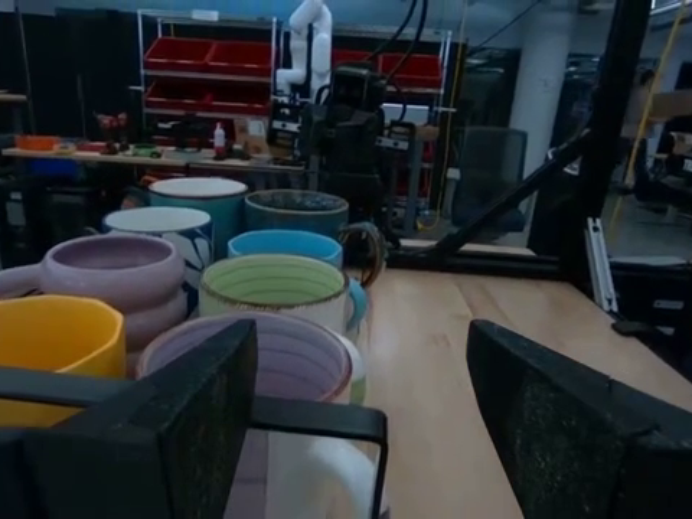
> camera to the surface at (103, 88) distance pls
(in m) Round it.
4.0 m.
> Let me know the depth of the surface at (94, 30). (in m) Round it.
3.8 m.
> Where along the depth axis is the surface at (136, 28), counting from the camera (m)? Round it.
3.9 m.
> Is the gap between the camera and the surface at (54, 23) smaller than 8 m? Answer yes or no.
Yes.
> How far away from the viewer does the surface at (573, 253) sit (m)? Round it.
0.8 m.
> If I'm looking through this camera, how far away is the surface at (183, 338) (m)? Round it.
0.2 m.
